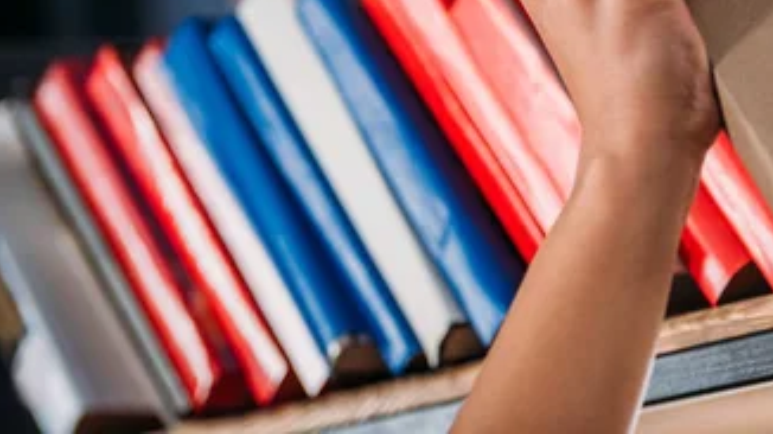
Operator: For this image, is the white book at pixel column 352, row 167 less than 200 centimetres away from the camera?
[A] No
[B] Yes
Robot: [B]
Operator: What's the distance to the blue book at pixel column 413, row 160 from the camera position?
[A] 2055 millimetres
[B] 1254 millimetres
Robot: [B]
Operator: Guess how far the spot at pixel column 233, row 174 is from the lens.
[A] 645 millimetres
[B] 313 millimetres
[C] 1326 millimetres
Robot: [C]
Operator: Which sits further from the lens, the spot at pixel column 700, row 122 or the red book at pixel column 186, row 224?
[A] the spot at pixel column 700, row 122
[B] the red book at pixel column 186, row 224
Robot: [B]
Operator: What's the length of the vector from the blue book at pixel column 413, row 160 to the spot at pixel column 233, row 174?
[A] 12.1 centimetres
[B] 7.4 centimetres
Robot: [A]
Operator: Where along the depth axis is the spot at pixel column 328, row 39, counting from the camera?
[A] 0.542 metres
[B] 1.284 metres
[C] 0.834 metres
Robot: [B]
